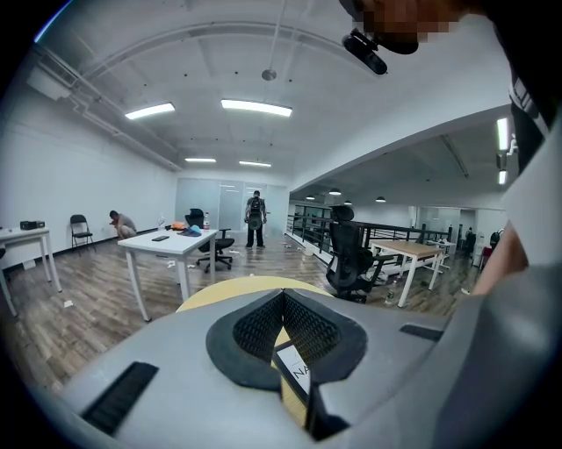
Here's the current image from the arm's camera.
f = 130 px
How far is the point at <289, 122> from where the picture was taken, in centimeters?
~328.4cm
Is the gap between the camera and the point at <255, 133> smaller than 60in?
nope
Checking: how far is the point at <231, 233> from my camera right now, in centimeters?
~544.7cm
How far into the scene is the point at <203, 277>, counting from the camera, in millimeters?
~1795mm
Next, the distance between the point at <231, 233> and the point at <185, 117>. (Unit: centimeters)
~452.5cm
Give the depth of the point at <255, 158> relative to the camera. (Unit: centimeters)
~565.4cm
